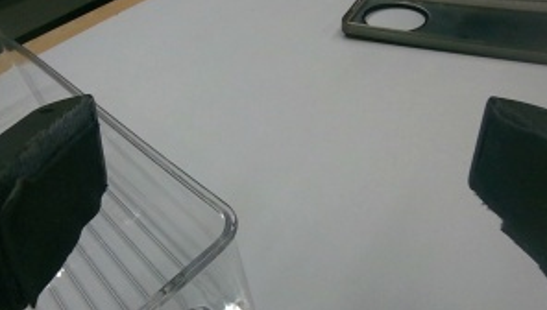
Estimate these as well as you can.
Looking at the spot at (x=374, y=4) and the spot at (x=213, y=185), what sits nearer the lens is the spot at (x=213, y=185).
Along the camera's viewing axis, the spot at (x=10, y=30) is 1.494 meters out.
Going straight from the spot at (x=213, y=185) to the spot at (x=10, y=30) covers 1.686 meters.
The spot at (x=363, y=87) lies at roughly 0.280 meters from the camera.
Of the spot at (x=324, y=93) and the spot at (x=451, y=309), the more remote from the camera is the spot at (x=324, y=93).
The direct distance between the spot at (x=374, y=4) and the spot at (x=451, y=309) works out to 0.279 meters.
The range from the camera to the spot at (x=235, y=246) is 0.132 meters.
